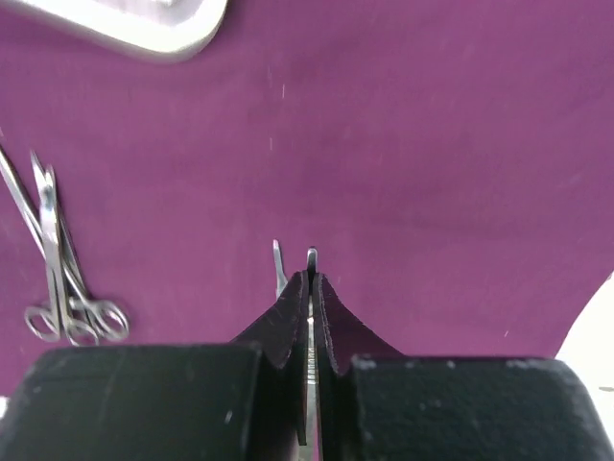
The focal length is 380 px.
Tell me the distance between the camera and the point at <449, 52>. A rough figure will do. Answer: 6 inches.
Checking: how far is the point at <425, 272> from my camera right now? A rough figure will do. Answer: 8 inches.
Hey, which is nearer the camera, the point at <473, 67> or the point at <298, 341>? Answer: The point at <298, 341>.
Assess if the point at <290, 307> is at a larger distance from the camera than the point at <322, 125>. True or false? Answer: False.
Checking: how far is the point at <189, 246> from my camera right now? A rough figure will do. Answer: 9 inches.
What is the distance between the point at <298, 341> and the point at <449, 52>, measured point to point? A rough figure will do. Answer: 5 inches.
